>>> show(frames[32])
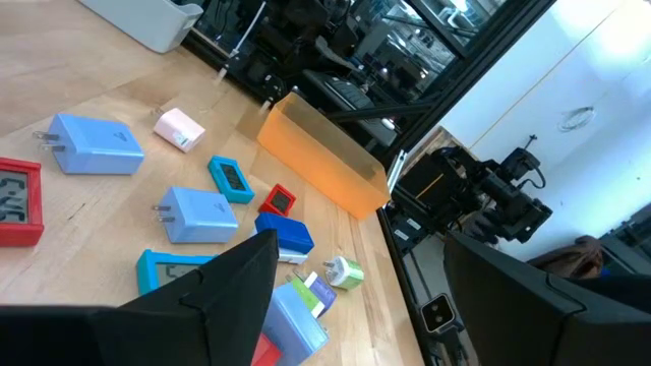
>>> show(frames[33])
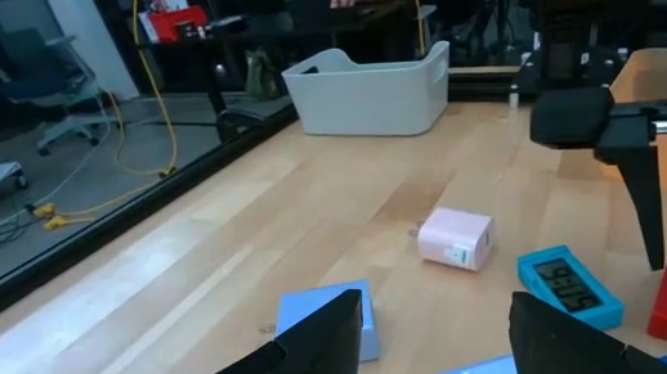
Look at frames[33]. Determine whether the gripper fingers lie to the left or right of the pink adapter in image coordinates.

left

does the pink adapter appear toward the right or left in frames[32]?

left

